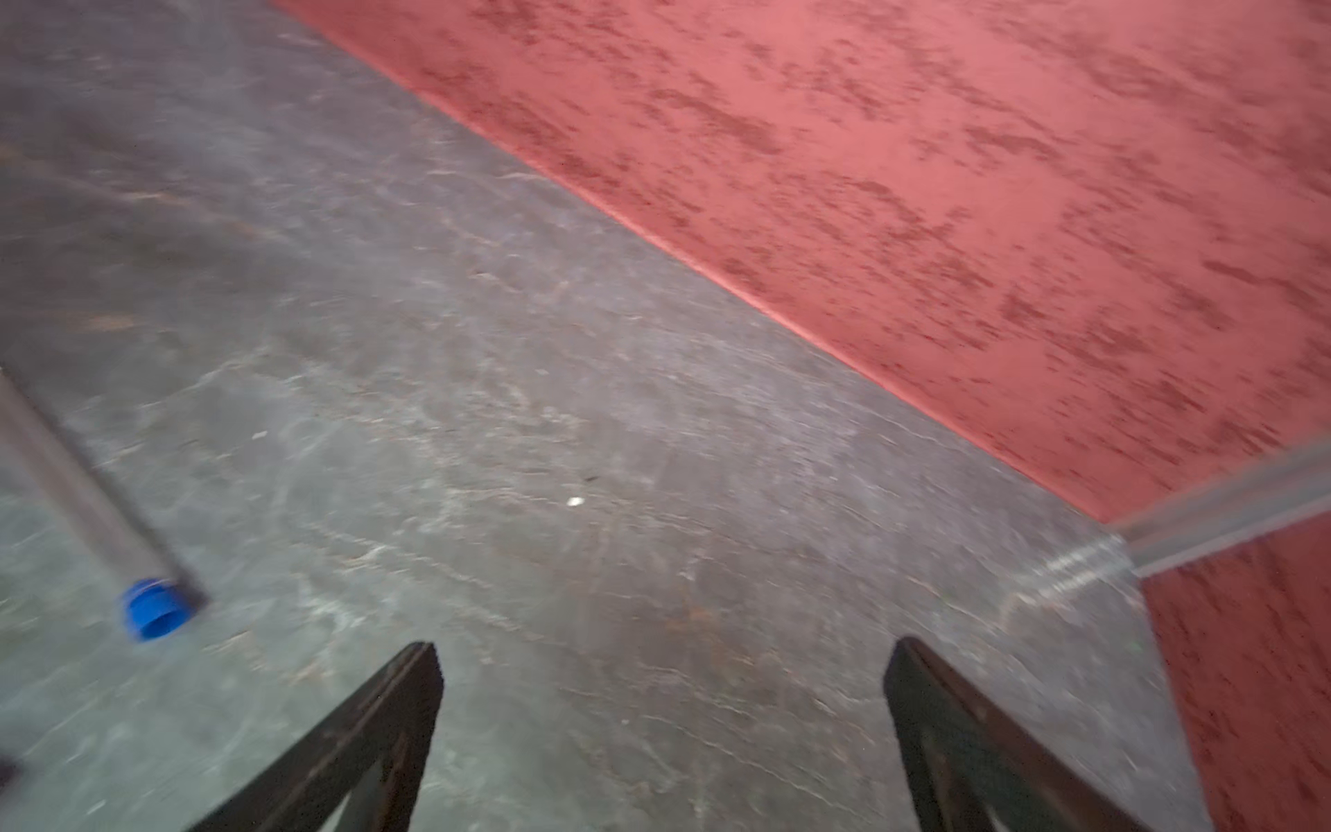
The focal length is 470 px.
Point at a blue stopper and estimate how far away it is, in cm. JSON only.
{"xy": [154, 602], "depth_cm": 18.7}
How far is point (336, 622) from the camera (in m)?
0.214
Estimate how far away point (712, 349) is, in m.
0.419
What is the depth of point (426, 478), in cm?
26.7
